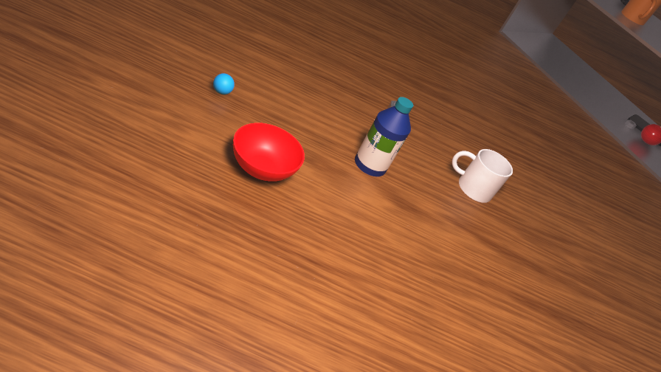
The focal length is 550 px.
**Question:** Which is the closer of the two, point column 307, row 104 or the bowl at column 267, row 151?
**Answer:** The bowl at column 267, row 151 is closest.

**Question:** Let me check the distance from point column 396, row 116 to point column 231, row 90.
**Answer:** 13 inches

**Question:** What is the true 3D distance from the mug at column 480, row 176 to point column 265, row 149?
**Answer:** Best guess: 17 inches.

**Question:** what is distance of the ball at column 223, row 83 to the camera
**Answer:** That's 41 inches.

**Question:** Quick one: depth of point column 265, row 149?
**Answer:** Roughly 39 inches from the viewpoint.

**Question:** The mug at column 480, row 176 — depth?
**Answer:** Roughly 43 inches.

